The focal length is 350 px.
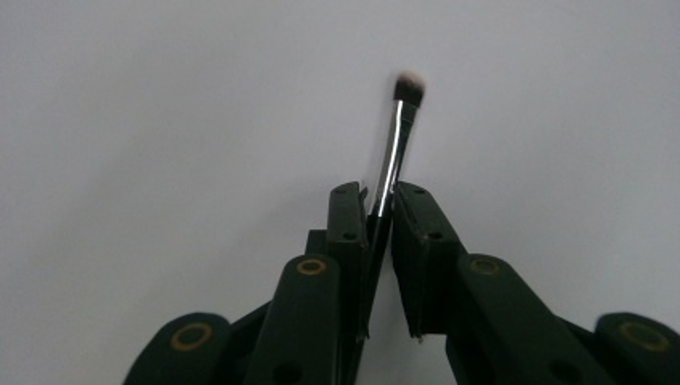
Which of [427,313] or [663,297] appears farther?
[663,297]

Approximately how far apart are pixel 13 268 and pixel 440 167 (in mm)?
141

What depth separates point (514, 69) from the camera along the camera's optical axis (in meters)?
0.123

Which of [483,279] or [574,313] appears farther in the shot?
[574,313]

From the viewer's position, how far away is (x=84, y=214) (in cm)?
11.3

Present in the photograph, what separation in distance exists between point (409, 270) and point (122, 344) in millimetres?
90

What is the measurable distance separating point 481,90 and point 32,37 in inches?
6.51

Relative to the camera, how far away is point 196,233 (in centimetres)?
11.2

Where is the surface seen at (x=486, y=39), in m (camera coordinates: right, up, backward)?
(0.053, 0.056, -0.126)

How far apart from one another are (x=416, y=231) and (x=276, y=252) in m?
0.050

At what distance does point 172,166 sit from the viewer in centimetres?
11.7

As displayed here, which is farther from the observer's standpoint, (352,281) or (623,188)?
(623,188)

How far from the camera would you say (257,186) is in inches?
4.52

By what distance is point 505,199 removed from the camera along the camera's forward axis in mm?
113

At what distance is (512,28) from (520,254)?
0.082 metres

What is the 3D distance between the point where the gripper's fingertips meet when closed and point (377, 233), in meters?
0.018

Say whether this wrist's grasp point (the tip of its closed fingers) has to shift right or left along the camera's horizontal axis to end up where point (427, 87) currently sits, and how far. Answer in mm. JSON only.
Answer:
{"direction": "right", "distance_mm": 21}

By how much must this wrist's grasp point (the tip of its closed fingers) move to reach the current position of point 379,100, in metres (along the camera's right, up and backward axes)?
(0.004, 0.039, -0.008)

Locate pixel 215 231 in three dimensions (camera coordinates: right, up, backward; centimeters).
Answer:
(-4.0, -1.3, -11.2)

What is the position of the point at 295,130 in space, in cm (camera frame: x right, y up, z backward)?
(-1.5, 2.1, -11.9)

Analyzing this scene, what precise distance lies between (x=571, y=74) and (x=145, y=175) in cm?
15.2

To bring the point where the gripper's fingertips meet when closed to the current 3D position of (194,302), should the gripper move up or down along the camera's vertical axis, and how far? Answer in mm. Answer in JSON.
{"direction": "down", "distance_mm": 27}

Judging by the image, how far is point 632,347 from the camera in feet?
0.175

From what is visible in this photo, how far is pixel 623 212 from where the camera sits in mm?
111

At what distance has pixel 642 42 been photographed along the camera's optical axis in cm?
12.5
